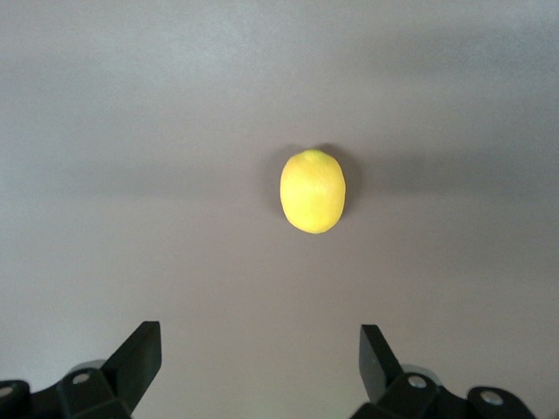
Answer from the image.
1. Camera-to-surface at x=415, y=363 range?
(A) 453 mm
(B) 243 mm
A
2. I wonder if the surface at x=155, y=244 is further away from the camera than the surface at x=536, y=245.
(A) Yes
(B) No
A
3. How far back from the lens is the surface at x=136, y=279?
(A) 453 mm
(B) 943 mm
A
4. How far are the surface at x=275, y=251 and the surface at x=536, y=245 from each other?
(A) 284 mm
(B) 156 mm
A
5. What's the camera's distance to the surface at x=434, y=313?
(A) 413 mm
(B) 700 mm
A
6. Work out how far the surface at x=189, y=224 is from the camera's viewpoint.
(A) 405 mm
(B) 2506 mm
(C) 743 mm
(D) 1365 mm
A
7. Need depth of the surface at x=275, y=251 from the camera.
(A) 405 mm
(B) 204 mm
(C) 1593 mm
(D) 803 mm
A
